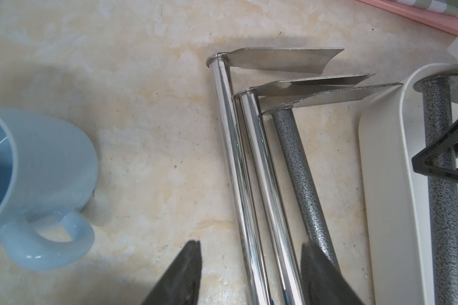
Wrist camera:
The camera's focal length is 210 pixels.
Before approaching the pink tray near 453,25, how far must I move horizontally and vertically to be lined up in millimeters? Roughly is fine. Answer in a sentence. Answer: In the plane at right angles to the fingers, the tool must move to align with the pink tray near 453,25 by 294 millimetres to the right and 66 millimetres up.
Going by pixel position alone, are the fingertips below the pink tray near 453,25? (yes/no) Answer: Yes.
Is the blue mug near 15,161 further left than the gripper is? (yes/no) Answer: Yes
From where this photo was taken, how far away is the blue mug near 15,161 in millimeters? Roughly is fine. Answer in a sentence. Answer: The blue mug near 15,161 has a depth from the camera of 133 millimetres.
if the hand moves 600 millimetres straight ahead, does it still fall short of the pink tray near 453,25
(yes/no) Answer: No
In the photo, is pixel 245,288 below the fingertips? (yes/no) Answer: Yes.
